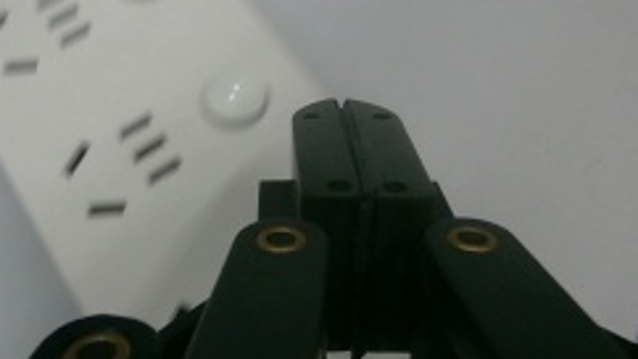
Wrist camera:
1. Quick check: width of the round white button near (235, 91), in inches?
0.6 inches
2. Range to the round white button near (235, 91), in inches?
5.0 inches
